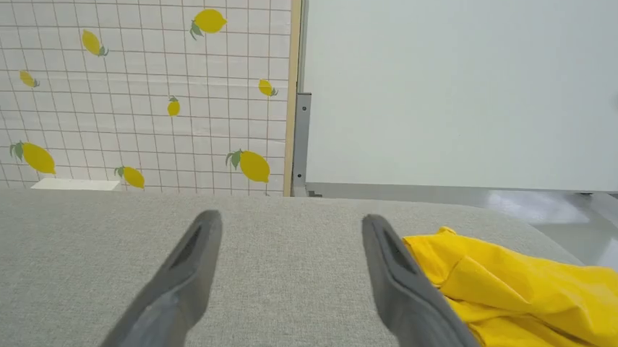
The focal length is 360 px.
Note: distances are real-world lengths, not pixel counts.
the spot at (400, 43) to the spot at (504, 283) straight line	91.3 cm.
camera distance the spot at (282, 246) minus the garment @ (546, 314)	10.4 cm.
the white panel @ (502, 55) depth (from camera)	107.5 cm.
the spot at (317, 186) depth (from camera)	121.8 cm.
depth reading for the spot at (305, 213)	42.8 cm.
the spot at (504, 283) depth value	24.8 cm.
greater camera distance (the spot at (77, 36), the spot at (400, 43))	The spot at (400, 43).
